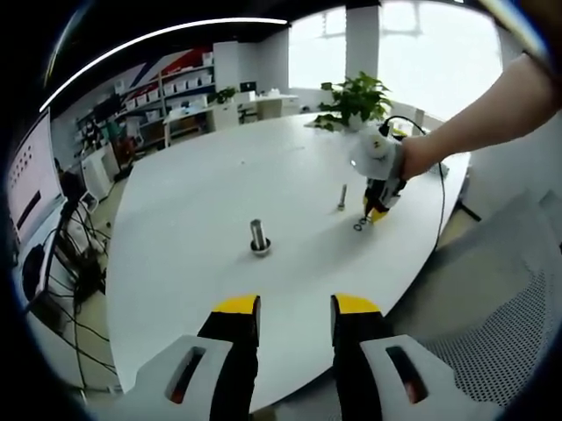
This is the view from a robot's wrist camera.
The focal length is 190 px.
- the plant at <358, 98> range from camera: 791 mm
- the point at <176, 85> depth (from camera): 3263 mm
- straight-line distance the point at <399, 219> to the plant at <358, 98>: 744 mm
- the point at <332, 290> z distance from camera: 265 mm
